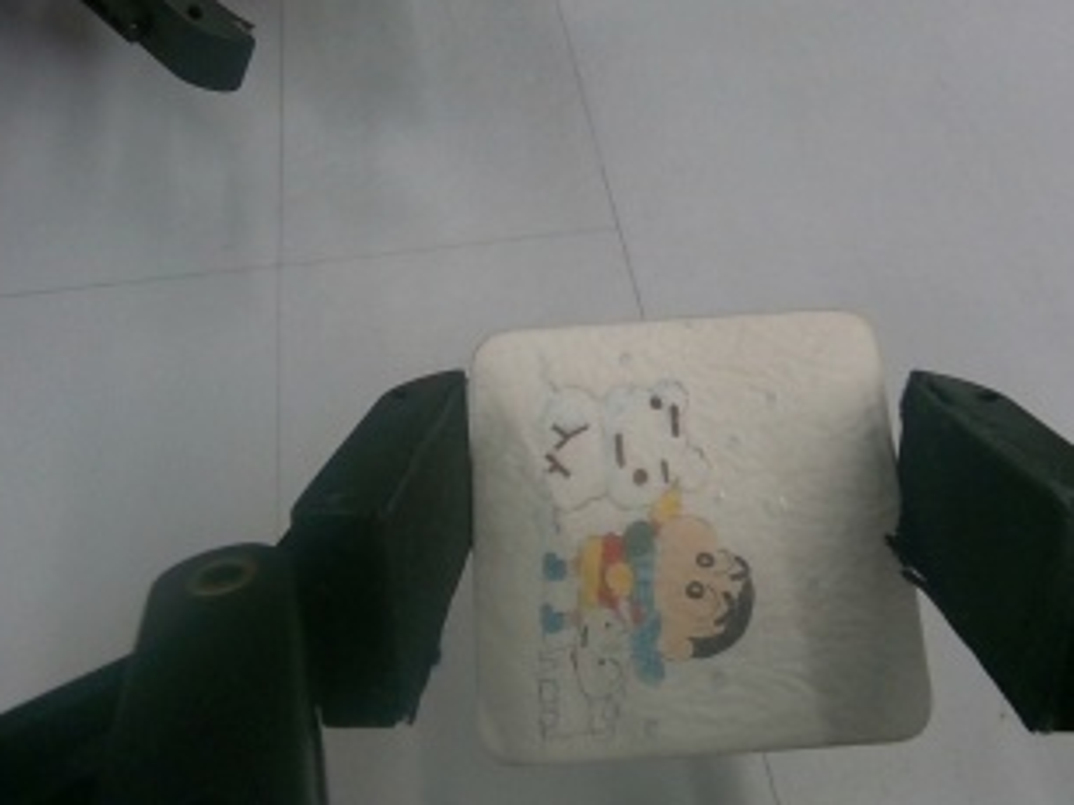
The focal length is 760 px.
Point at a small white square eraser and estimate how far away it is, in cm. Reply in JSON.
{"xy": [697, 624], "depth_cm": 8.2}
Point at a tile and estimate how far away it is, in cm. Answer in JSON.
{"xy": [442, 155], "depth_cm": 22.2}
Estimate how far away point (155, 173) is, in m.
0.21
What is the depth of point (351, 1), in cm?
25.4
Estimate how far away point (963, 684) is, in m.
0.16
